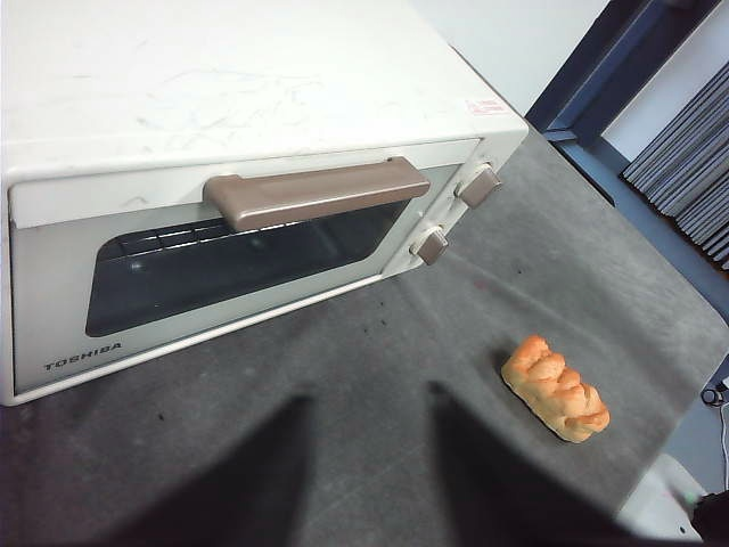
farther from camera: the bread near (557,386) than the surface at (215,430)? Yes.
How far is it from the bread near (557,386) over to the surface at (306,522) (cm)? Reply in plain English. The segment joining the bread near (557,386) and the surface at (306,522) has a length of 26.3 centimetres.
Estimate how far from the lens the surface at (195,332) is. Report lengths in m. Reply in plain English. The camera sees the surface at (195,332) at a depth of 0.359 metres.
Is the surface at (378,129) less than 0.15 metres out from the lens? No.
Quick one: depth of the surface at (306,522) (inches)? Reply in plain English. The depth of the surface at (306,522) is 13.6 inches.
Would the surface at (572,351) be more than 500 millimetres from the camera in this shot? Yes.
